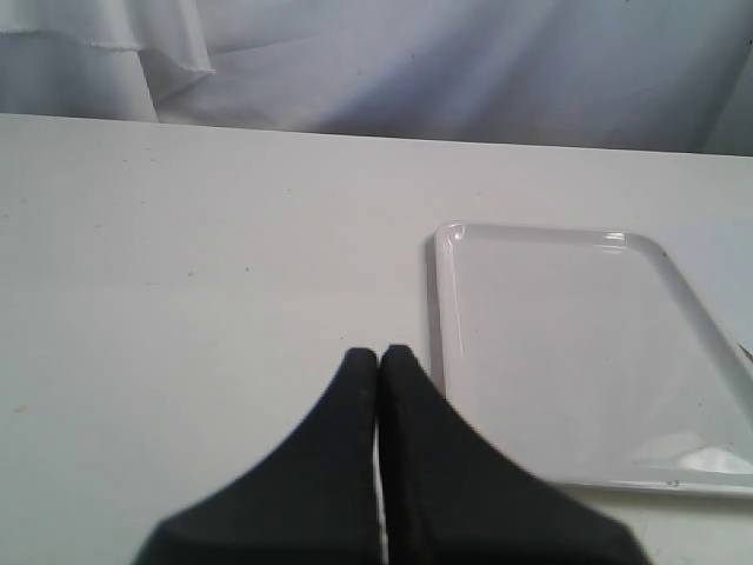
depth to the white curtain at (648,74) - 31.7 inches
